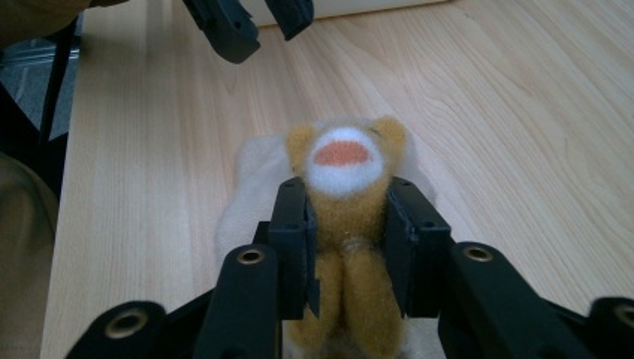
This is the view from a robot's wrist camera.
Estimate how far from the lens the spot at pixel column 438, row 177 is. approx. 22.2 cm
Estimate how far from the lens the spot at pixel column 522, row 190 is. approx. 21.7 cm
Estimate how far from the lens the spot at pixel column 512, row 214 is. approx. 20.9 cm
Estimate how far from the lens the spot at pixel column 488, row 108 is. approx. 25.1 cm
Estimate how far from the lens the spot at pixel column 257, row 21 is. approx. 29.4 cm
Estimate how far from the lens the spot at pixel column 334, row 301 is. approx. 9.7 cm
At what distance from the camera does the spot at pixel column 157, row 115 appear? approx. 25.1 cm
